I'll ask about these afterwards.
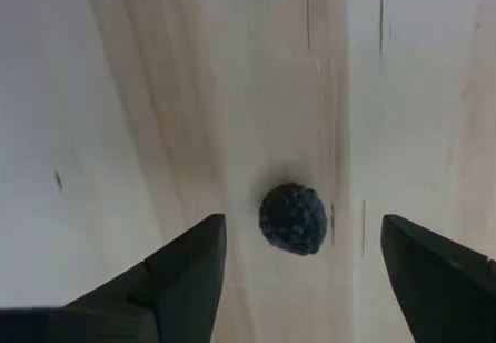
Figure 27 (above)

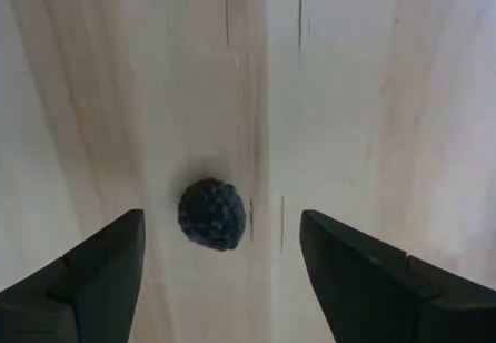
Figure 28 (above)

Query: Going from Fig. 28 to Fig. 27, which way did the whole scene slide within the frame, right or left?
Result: right
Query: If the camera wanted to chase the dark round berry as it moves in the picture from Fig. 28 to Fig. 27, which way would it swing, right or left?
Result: right
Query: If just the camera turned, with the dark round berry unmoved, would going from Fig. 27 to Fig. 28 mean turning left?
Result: no
